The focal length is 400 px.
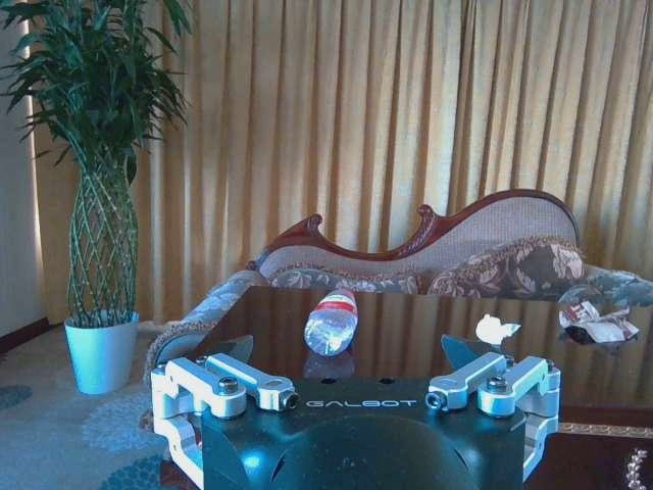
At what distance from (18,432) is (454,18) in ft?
10.011

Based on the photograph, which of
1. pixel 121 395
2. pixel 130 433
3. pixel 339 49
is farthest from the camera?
pixel 339 49

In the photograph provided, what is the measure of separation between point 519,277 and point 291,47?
1.867m

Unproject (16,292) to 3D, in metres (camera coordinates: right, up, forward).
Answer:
(-1.905, -0.258, 2.440)

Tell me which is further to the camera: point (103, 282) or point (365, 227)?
point (365, 227)

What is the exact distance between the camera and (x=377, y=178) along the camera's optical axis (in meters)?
2.559

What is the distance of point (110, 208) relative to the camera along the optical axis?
75.02 inches

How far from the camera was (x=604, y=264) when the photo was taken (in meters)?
2.574

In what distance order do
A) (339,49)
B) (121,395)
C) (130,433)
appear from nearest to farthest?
(130,433) → (121,395) → (339,49)

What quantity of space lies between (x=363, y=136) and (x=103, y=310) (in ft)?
5.823

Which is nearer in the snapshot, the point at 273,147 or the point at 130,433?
the point at 130,433

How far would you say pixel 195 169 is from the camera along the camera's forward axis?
101.31 inches

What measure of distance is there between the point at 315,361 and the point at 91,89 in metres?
1.767

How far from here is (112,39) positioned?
1.809 metres

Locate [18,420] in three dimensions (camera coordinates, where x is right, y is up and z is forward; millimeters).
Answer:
(-1333, -732, 1721)

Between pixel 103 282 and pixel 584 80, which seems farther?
pixel 584 80

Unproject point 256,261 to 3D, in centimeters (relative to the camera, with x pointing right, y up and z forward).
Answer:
(-36.7, -5.9, 206.0)

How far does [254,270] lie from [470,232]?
3.667ft

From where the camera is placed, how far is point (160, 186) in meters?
2.573

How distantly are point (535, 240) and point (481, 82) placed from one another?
3.955ft

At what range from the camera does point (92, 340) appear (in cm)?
187.4

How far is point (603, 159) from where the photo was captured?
102.00 inches

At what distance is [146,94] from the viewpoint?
6.081ft
